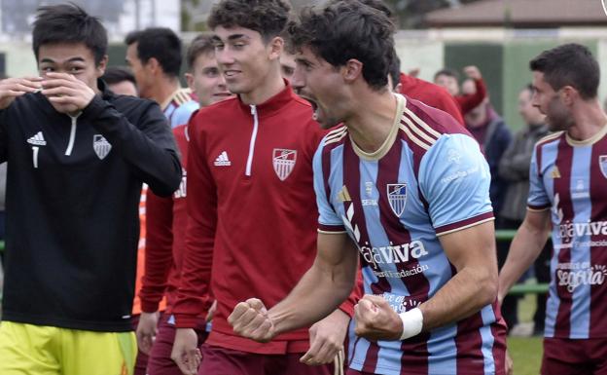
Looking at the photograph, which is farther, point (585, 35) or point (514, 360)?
point (585, 35)

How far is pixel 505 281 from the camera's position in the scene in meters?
11.3

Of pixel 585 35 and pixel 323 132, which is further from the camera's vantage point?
pixel 585 35

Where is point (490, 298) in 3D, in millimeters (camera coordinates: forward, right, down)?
(7318, 655, 388)

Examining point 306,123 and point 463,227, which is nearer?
point 463,227

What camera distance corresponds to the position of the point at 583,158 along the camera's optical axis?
36.9 feet

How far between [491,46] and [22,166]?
19170mm

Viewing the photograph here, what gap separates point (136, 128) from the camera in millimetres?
9476

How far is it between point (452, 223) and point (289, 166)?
2187 mm

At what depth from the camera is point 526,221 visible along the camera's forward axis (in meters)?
11.5

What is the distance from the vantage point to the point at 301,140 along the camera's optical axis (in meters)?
9.45

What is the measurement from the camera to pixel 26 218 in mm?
9335

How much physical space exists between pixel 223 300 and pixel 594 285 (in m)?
2.42

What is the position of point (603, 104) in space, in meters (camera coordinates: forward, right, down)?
(27.56, 3.95, -1.09)

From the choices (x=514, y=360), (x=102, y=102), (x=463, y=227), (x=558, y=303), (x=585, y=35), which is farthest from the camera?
(x=585, y=35)

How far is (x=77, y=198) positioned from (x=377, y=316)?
2917 millimetres

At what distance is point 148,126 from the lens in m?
9.73

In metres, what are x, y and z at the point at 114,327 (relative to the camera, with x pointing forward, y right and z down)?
(9.44, -0.85, 0.63)

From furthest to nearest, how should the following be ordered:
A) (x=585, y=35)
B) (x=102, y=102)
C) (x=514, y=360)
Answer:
(x=585, y=35), (x=514, y=360), (x=102, y=102)

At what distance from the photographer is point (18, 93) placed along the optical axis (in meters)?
9.24

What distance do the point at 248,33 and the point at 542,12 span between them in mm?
54952

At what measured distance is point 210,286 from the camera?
10.6 metres

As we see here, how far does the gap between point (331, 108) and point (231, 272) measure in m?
2.08
